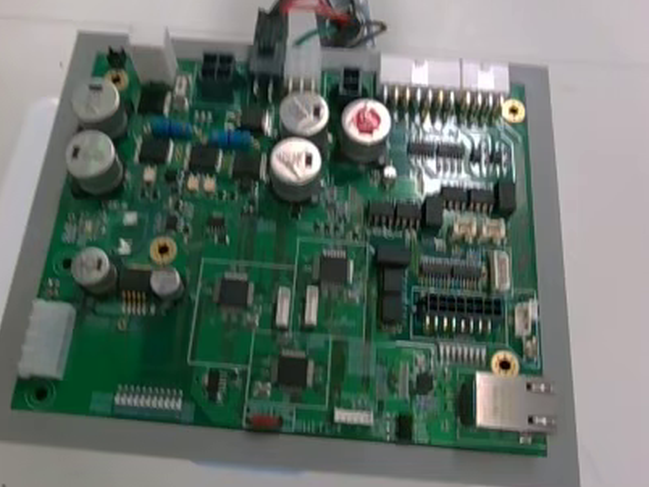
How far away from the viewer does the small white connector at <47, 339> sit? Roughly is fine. I'd estimate 20 cm.
